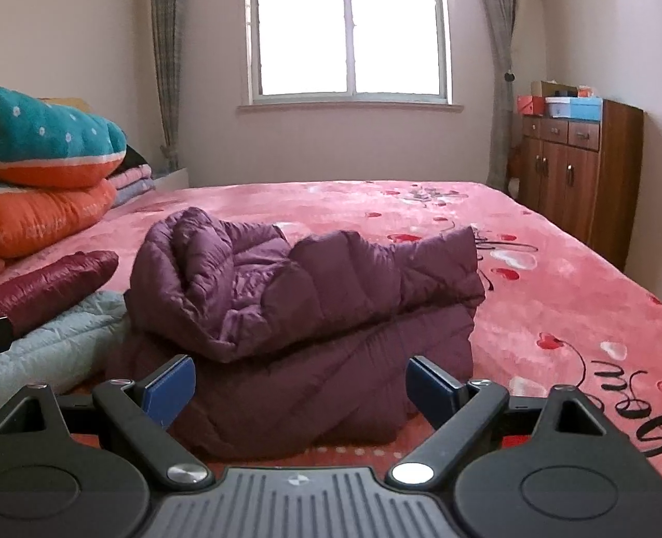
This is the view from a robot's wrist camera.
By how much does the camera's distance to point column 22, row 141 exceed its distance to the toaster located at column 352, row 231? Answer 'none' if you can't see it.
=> none
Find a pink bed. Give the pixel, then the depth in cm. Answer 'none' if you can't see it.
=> column 583, row 303, 47.3cm
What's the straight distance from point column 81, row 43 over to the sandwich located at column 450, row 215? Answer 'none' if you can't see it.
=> none
